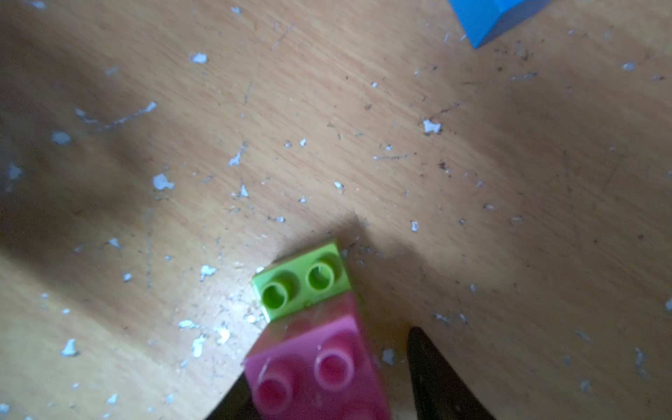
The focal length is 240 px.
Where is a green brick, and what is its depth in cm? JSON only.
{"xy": [302, 280], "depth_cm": 8.3}
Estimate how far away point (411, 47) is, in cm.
9.9
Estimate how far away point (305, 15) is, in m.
0.101
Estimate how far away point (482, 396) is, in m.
0.096
